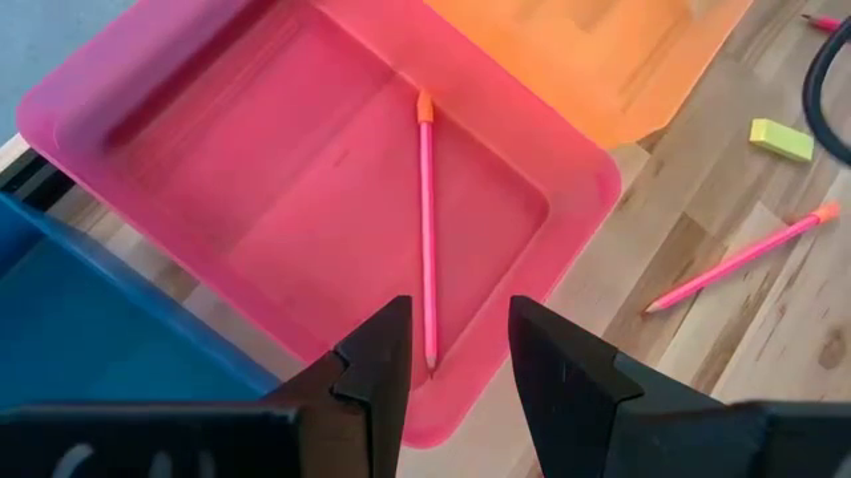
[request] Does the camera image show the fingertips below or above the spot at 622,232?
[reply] Below
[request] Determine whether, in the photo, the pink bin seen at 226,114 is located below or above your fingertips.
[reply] Above
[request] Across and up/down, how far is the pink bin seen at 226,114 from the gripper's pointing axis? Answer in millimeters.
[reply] Left by 140 millimeters; up by 39 millimeters
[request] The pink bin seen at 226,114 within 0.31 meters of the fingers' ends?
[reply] Yes
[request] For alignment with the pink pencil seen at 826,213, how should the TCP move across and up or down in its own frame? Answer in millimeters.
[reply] Right by 298 millimeters; down by 35 millimeters
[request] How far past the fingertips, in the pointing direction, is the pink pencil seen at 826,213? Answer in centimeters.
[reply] Approx. 22.4 centimeters
